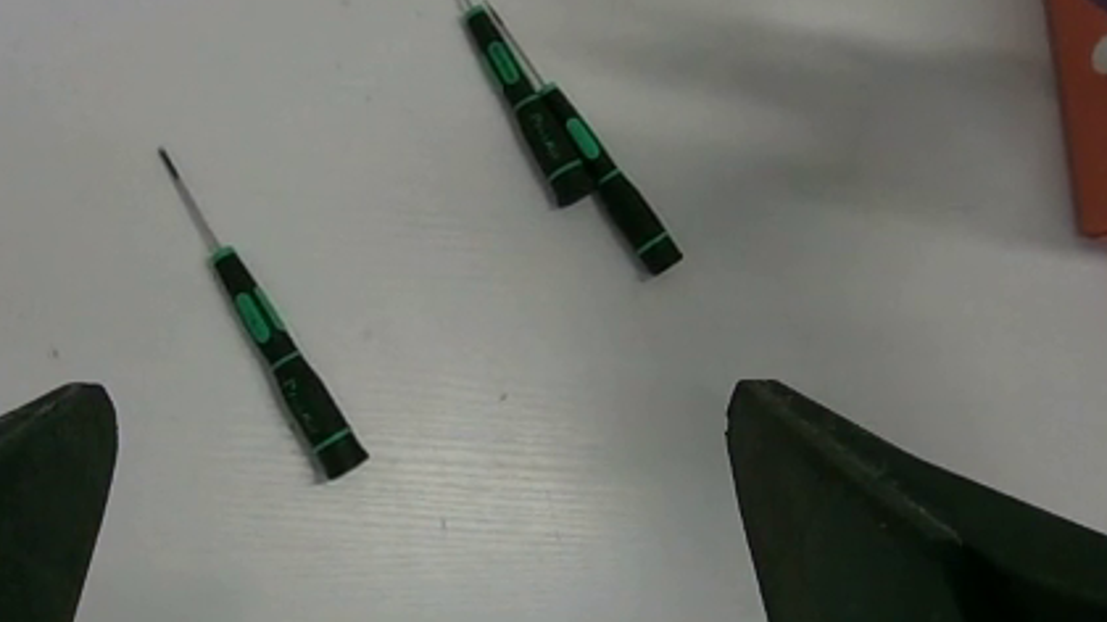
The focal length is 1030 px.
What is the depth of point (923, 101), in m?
0.532
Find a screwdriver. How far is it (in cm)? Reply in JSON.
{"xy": [307, 399], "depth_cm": 37.8}
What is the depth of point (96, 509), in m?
0.144
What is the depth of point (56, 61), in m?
0.396
